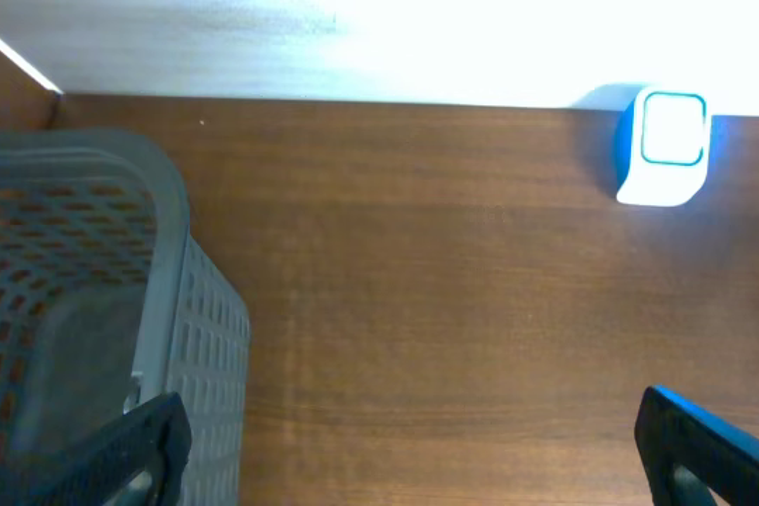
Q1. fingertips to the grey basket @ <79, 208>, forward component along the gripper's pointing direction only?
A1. 0.259 m

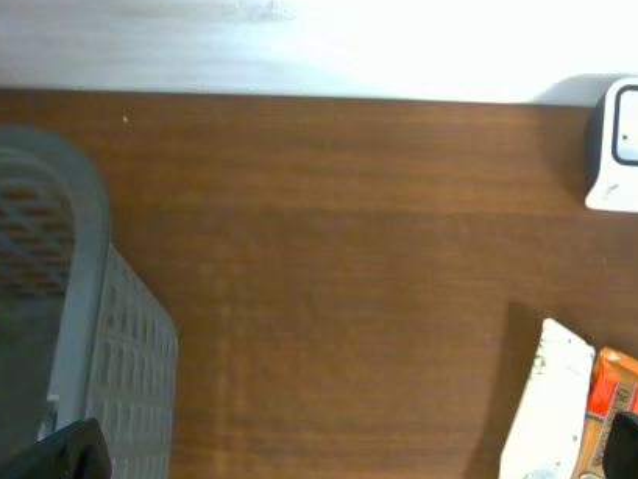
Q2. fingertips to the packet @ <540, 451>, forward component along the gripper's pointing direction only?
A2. 0.275 m

